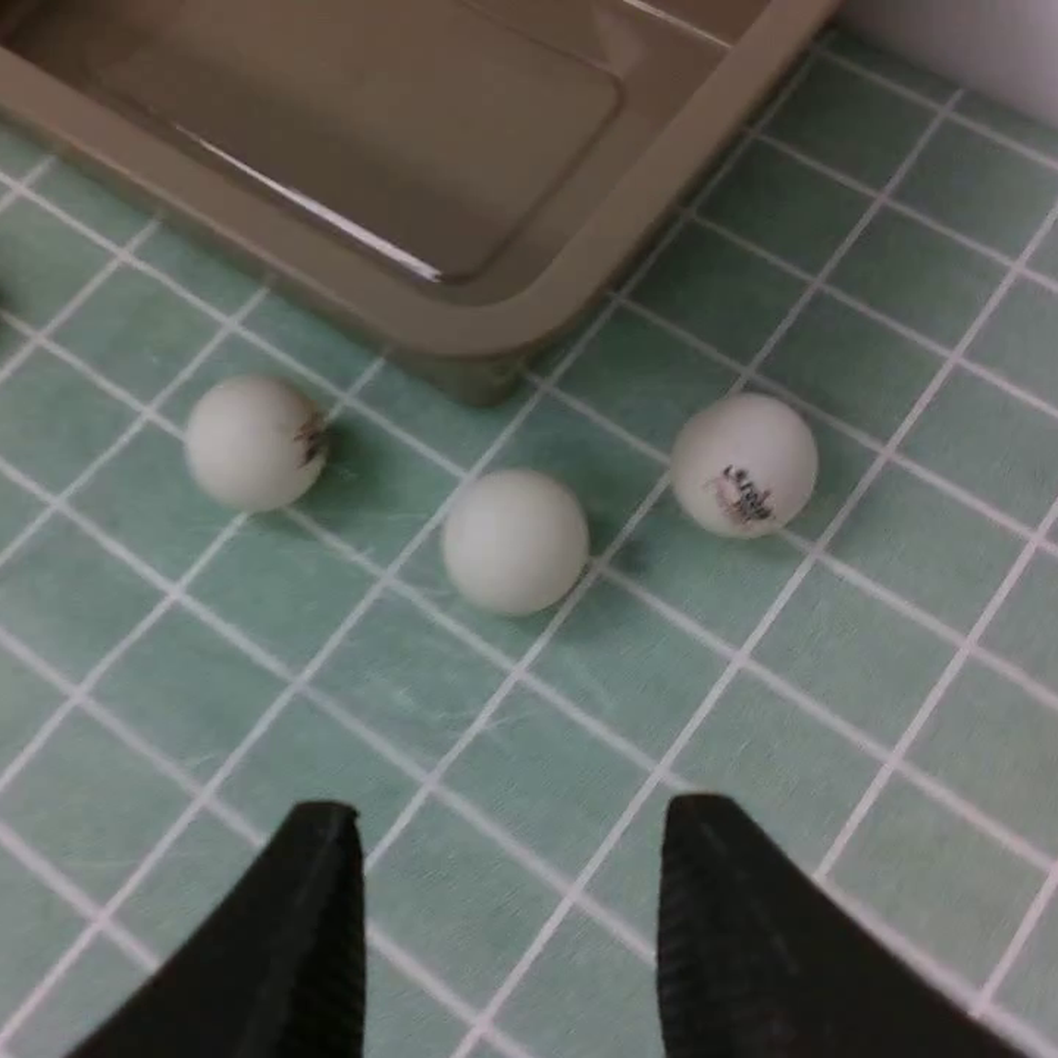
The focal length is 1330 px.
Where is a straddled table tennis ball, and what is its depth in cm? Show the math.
Location: (254, 423)
Endpoints: (185, 443), (325, 443)
Size in the image = 325 - 185 = 140 px
Physical size ≈ 3.3 cm
Distance from the camera = focal length × physical size / size in the image = 1330 × 3.3 / 140 = 31.4 cm
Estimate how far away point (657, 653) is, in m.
0.307
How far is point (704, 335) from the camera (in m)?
0.332
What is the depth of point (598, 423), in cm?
32.7
